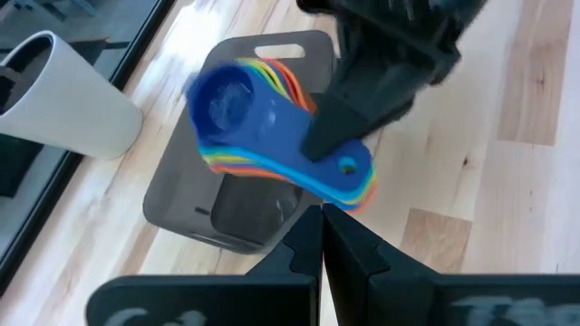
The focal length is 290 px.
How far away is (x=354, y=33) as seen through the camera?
5.62 inches

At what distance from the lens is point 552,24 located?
0.847 feet

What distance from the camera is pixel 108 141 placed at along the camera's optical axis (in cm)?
40.4

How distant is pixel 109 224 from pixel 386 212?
336 millimetres

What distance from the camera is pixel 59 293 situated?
0.350m

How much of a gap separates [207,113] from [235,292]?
15.3 centimetres

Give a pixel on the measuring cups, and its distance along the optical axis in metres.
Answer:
[249,114], 0.160 metres

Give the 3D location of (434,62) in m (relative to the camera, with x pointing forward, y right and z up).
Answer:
(0.128, 0.062, 0.045)

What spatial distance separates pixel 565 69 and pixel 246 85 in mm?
262

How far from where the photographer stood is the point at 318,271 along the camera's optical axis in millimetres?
61

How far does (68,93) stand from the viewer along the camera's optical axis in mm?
350

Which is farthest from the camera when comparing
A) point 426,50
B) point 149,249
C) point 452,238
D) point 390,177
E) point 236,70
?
point 149,249

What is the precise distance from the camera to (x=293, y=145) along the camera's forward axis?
153 mm

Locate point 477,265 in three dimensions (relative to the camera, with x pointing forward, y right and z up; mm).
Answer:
(206, 131, -71)

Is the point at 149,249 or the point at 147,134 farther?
the point at 147,134

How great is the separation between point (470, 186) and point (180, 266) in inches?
11.02

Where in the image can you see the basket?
[186, 196]

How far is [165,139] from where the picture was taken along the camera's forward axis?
39.5 centimetres

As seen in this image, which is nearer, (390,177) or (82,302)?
(390,177)
